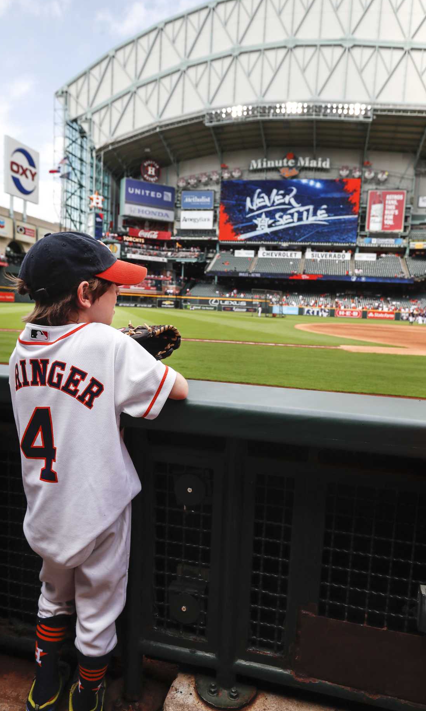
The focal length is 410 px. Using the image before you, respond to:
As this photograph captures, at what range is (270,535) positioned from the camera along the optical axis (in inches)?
64.8

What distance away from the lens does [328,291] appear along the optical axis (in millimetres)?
40622

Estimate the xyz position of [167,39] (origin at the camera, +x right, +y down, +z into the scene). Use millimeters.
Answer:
(-4858, -33382, 42493)

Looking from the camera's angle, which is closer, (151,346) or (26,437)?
(26,437)

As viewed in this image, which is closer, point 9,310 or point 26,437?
point 26,437

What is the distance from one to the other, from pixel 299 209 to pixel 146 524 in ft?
147

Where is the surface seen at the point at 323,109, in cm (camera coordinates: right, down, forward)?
(1018, -2255, 3739)

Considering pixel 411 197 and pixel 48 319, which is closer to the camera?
pixel 48 319

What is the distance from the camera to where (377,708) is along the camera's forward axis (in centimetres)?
157

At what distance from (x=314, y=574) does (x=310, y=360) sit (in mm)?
3603

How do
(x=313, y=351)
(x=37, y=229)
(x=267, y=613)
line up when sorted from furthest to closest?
(x=37, y=229), (x=313, y=351), (x=267, y=613)

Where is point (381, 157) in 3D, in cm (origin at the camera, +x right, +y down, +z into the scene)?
(1720, -2013, 4164)

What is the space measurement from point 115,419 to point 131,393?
0.38ft

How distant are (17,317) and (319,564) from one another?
1215cm

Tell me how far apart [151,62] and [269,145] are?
15.5 metres

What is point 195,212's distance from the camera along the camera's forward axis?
45304 mm

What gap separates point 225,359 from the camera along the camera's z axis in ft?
14.9

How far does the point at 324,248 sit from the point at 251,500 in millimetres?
44617

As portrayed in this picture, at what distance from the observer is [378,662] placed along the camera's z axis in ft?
4.82

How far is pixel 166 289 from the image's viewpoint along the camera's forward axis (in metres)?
37.0

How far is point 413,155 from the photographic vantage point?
134ft

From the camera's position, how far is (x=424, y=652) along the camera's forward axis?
144 cm

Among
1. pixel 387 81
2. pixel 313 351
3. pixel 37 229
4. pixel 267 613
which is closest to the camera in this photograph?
pixel 267 613
